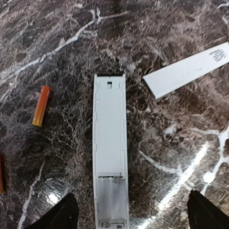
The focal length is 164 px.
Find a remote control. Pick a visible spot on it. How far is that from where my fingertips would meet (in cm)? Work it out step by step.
Where the fingertips would meet: at (133, 201), depth ~ 9.2 cm
Remote control: at (110, 148), depth ~ 13.2 cm
Forward = object depth - fingertip depth = 13.2 - 9.2 = 4.0 cm
Right of the fingertips ~ -1.8 cm
Down from the fingertips ~ -2.7 cm
Distance = sqrt(forward**2 + right**2 + down**2) = sqrt(4.0**2 + (-1.8)**2 + (-2.7)**2) = 5.2 cm
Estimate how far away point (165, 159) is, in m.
0.156
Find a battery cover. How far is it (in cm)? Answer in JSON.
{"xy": [191, 69], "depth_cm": 18.0}
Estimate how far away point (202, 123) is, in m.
0.168
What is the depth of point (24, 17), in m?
0.191
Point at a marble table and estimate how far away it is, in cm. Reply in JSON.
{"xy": [195, 143], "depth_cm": 16.2}
